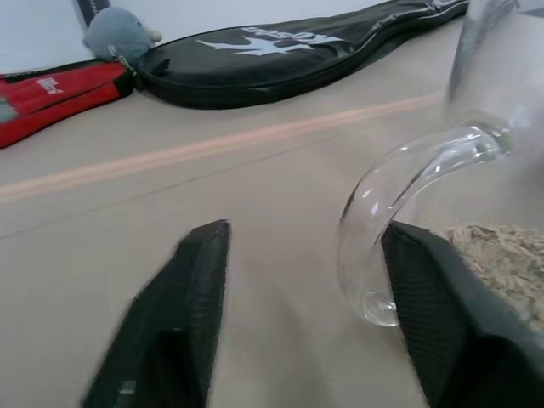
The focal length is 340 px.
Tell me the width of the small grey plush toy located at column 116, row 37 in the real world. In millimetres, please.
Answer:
70 mm
